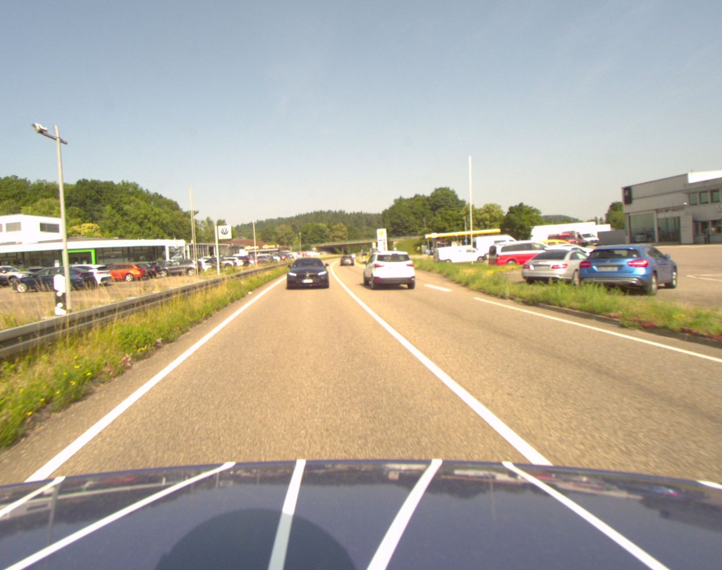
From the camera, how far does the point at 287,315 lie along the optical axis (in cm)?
1125

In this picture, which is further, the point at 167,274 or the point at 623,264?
the point at 167,274

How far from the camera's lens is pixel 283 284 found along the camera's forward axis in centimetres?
2249

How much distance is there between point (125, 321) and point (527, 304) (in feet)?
33.4

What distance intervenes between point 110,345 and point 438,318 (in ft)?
24.7

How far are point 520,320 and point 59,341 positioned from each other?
9450 millimetres

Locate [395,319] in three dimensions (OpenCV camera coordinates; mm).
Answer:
(744, 846, 10489)

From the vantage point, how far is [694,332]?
7363mm

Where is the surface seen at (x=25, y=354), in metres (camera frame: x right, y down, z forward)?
(-3.99, 0.83, 4.27)

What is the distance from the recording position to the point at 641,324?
8.42 metres

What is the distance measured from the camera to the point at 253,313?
11.5 metres

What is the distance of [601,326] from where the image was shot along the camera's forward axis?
29.8 feet

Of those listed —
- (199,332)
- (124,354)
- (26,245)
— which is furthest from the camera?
(26,245)

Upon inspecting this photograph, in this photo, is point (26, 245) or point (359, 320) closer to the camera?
point (359, 320)

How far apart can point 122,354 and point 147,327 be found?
1397mm

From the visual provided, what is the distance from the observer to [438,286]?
19.9 meters

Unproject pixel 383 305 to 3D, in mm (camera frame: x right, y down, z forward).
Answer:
(555, 640, 12985)

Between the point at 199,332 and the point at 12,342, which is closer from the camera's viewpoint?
the point at 12,342

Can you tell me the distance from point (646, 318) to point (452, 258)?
33.7 metres

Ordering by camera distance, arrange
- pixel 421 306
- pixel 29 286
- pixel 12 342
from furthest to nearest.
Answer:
pixel 29 286
pixel 421 306
pixel 12 342

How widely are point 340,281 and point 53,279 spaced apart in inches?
668

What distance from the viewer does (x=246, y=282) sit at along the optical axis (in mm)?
18793

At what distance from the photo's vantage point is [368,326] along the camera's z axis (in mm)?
9396
